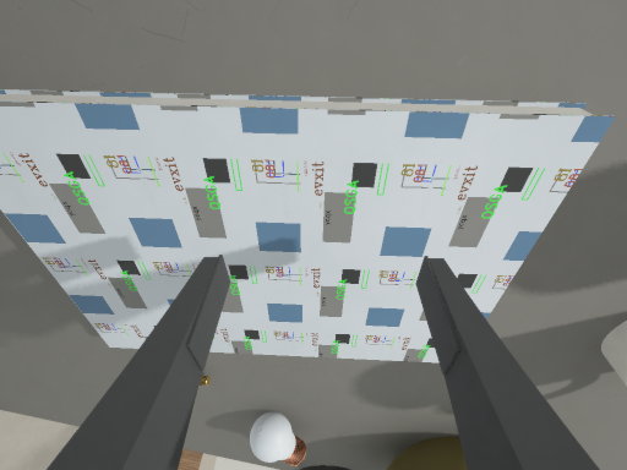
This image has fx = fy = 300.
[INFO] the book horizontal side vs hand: left
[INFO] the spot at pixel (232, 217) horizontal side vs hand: left
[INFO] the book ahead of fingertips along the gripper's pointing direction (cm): 3
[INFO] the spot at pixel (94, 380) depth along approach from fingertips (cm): 5
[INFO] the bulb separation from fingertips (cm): 25
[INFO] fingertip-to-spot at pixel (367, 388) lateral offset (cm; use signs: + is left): -4
